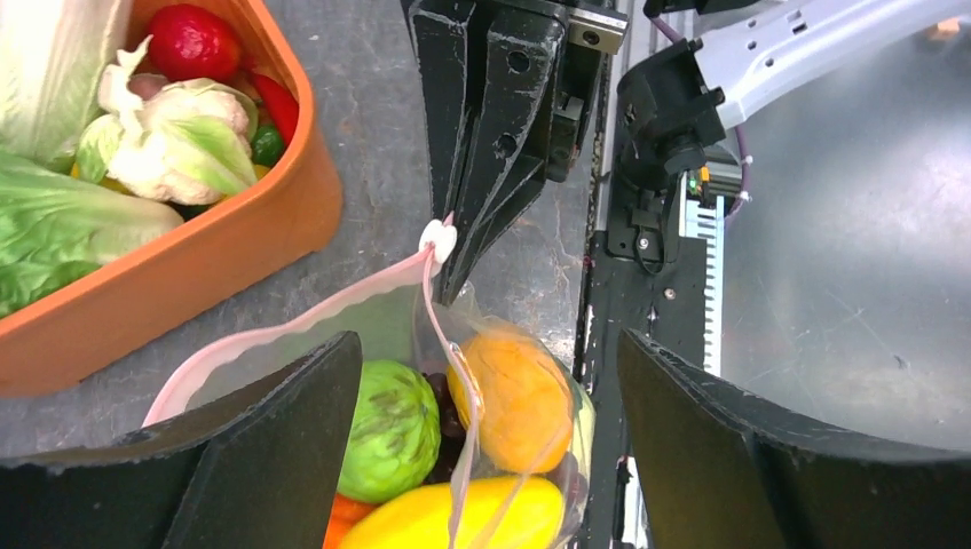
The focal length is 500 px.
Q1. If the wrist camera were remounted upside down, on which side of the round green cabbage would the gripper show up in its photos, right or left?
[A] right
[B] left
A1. B

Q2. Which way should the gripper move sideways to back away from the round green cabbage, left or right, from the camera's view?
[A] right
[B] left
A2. A

